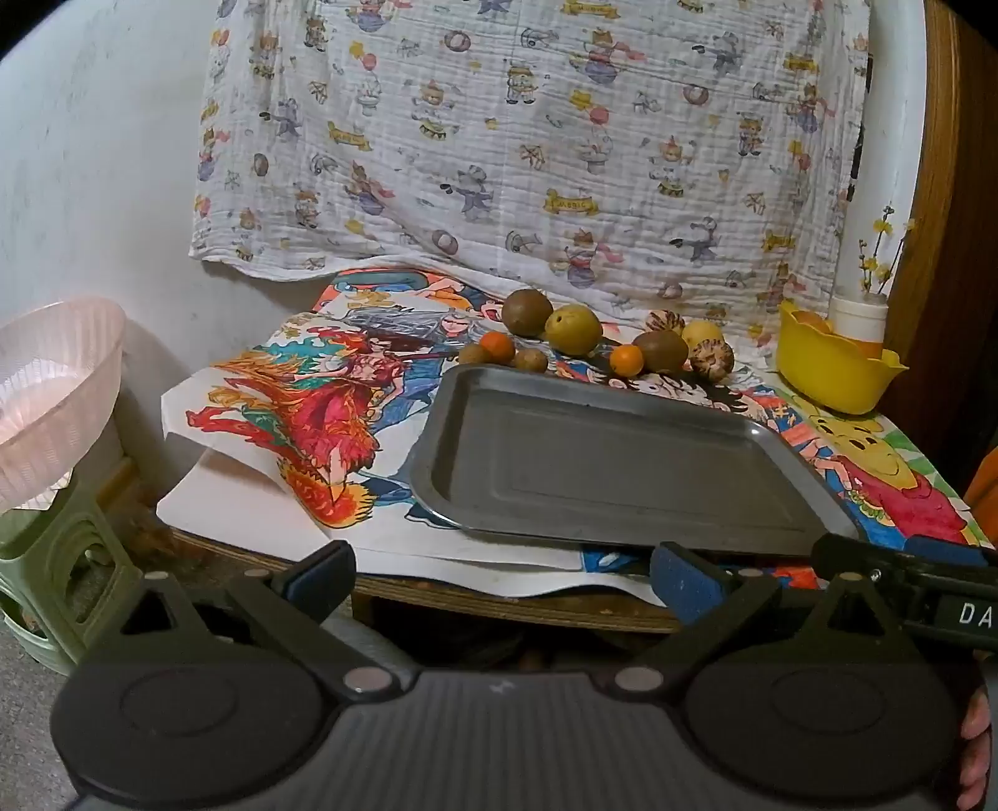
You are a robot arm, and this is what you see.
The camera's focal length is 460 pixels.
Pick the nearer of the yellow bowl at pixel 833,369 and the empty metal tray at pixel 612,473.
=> The empty metal tray.
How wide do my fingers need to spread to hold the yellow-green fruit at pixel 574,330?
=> 57 mm.
